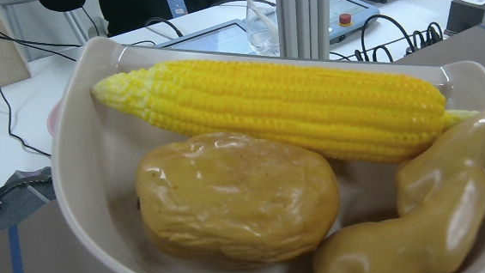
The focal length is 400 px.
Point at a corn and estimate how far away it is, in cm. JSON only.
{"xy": [344, 114], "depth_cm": 17.6}
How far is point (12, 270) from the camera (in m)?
0.399
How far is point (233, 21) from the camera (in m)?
1.021
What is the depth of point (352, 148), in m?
0.179
